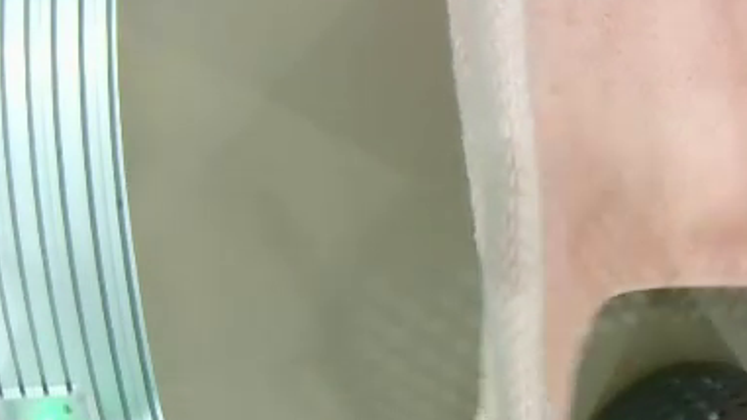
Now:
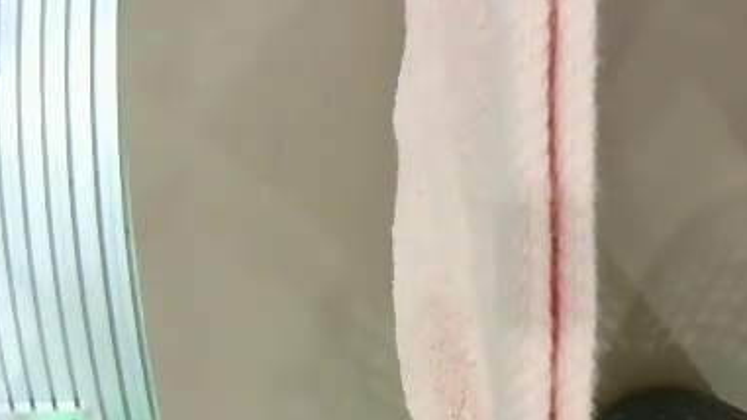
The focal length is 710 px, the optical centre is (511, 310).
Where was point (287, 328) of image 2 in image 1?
[296, 304]
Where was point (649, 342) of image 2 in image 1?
[678, 315]
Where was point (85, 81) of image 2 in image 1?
[72, 45]
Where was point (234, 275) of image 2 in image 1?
[238, 249]
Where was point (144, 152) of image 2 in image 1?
[139, 117]
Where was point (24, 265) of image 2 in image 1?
[10, 243]
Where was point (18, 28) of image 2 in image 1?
out of view
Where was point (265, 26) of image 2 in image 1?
out of view
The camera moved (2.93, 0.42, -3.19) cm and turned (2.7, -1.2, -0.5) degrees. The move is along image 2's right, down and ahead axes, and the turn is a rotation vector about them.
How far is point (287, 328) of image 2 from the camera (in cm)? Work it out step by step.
Same point in image 1: (296, 304)
Lens distortion: too large to triangulate
Estimated depth ≈ 53.7 cm
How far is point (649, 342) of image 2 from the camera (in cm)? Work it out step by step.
Same point in image 1: (678, 315)
Lens distortion: small
Corrected for the turn = (678, 315) rotated by (-2.7, 1.2, 0.5) degrees = (694, 350)
Shift in x = 694 - 649 = 45 px
Pixels from centre = 694 - 511 = 183 px
Depth = (focal length * move right - pixels from centre * move ahead) / shift = (710 * 2.93 - 183 * (-3.19)) / 45 = (2080.3 - (-583.77)) / 45 = 2664.07 / 45 = 59.2 cm
